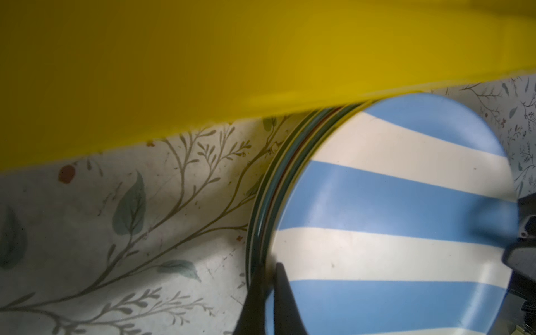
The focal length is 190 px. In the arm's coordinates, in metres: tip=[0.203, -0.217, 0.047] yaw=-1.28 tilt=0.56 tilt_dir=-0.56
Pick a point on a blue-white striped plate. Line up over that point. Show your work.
Blue-white striped plate: at (395, 214)
Where the gripper would land: (242, 241)
Error right in the image ≈ 0.084 m
Error up in the image ≈ 0.021 m
Image right, in the arm's axes = (cos(yaw), sin(yaw)) = (cos(-1.28), sin(-1.28)) = (0.287, -0.958)
Image up, in the arm's axes = (-sin(yaw), cos(yaw)) = (0.958, 0.287)
Move = error right · image right + error up · image up = 0.084 · (0.287, -0.958) + 0.021 · (0.958, 0.287) = (0.044, -0.074) m
Target = tip + move = (0.203, -0.217) + (0.044, -0.074) = (0.247, -0.291) m
Length of the move = √(0.044² + (-0.074)²) = 0.086 m
Lined up before the move (within 0.02 m)? 0.086 ≥ 0.02, so no
